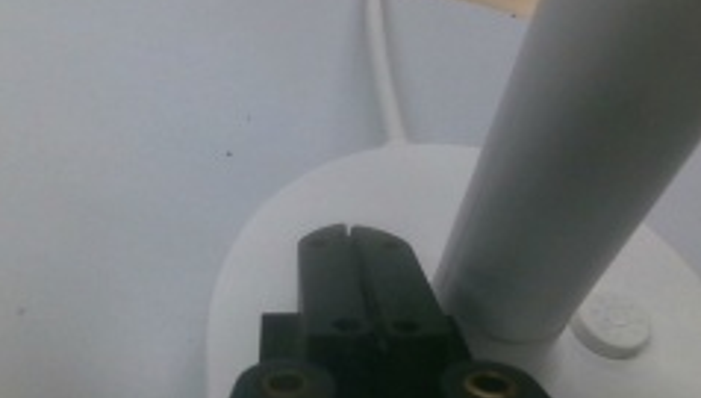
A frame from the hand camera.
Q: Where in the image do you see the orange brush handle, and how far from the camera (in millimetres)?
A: not in view
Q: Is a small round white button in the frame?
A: yes
